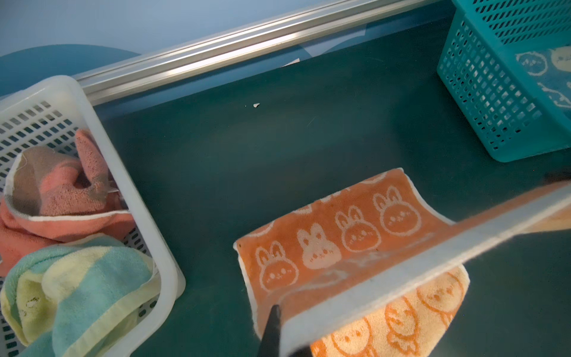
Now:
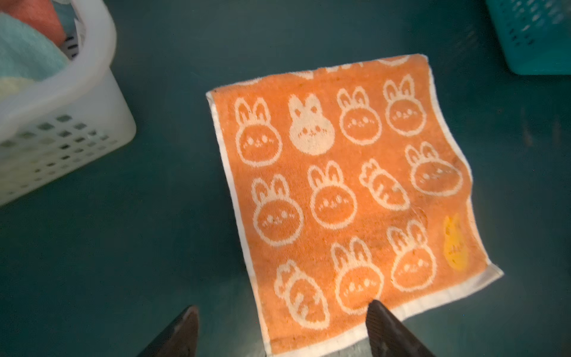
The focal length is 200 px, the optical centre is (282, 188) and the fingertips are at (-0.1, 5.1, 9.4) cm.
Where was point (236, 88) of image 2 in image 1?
[255, 240]
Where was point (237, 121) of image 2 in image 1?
[259, 264]
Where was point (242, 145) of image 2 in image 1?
[266, 281]
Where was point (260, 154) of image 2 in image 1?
[281, 283]
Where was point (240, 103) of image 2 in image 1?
[259, 251]
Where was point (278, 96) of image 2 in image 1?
[288, 234]
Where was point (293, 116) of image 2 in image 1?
[303, 246]
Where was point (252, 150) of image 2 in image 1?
[275, 282]
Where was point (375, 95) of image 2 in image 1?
[367, 209]
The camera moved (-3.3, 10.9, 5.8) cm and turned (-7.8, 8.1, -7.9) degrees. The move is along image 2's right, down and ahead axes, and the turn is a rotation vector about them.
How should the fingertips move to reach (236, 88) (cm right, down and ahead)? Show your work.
In image 1: (255, 240)
Lens distortion: small, but non-square pixels can throw off triangulation
Depth: about 20.5 cm
Right of the camera: about -4.7 cm
Down from the camera: about -9.6 cm
Offset = (right, down, depth) - fingertips = (-4.7, -9.6, 20.5) - (-0.1, 5.1, 9.4) = (-4.6, -14.7, 11.1) cm
Between the fingers? no
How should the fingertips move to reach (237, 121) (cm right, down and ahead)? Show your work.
In image 1: (259, 264)
Lens distortion: small, but non-square pixels can throw off triangulation
Depth: about 20.2 cm
Right of the camera: about -4.6 cm
Down from the camera: about -6.4 cm
Offset = (right, down, depth) - fingertips = (-4.6, -6.4, 20.2) - (-0.1, 5.1, 9.4) = (-4.5, -11.5, 10.8) cm
Between the fingers? no
